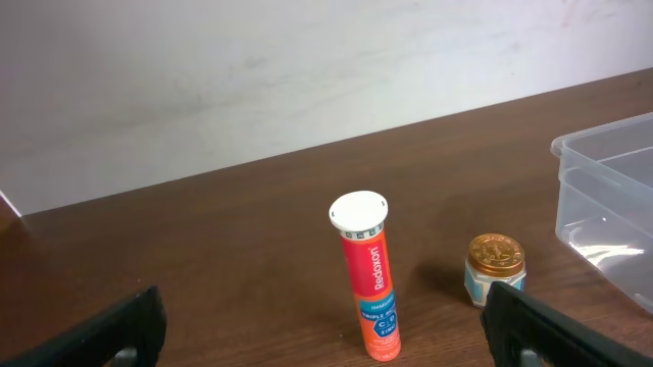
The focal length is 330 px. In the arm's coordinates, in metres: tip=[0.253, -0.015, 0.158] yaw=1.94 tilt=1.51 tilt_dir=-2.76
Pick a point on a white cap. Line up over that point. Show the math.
White cap: at (358, 210)
Where the gripper would land: below the image
Gap right in the image ≈ 0.012 m
Gap up in the image ≈ 0.084 m
Image right, in the arm's axes = (cos(yaw), sin(yaw)) = (cos(1.94), sin(1.94)) = (-0.361, 0.933)
Image up, in the arm's axes = (-sin(yaw), cos(yaw)) = (-0.933, -0.361)
Move = gap right · image right + gap up · image up = 0.012 · (-0.361, 0.933) + 0.084 · (-0.933, -0.361) = (-0.083, -0.019) m
Target = tip + move = (0.253, -0.015) + (-0.083, -0.019) = (0.170, -0.034) m
Distance to move = √((-0.083)² + (-0.019)²) = 0.085 m
Lined up before moving (within 0.02 m)? 0.085 ≥ 0.02, so no
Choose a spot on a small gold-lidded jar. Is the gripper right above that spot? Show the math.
Small gold-lidded jar: at (494, 267)
Where the gripper would land: below the image
Gap right in the image ≈ 0.100 m
Gap up in the image ≈ 0.111 m
Image right, in the arm's axes = (cos(yaw), sin(yaw)) = (cos(1.94), sin(1.94)) = (-0.361, 0.933)
Image up, in the arm's axes = (-sin(yaw), cos(yaw)) = (-0.933, -0.361)
Move = gap right · image right + gap up · image up = 0.100 · (-0.361, 0.933) + 0.111 · (-0.933, -0.361) = (-0.140, 0.053) m
Target = tip + move = (0.253, -0.015) + (-0.140, 0.053) = (0.113, 0.038) m
Distance to move = √((-0.140)² + 0.053²) = 0.150 m
Lined up (within 0.02 m)? 0.150 ≥ 0.02, so no
